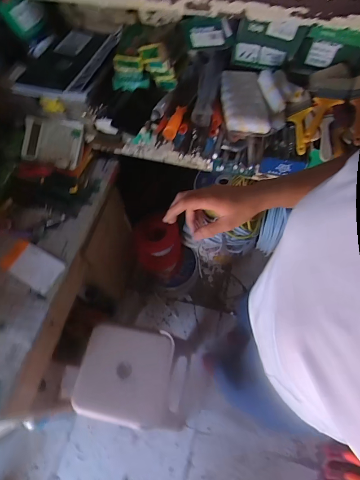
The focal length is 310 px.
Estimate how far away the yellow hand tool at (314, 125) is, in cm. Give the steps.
Edges: (339, 99), (297, 155)
Physical span across the view ≈ 17.3 cm
Apparent span = √((339 - 297)² + (155 - 99)²) = 70 px
Depth = focal length × physical span / apparent span = 310 × 17.3 / 70 = 76.6 cm
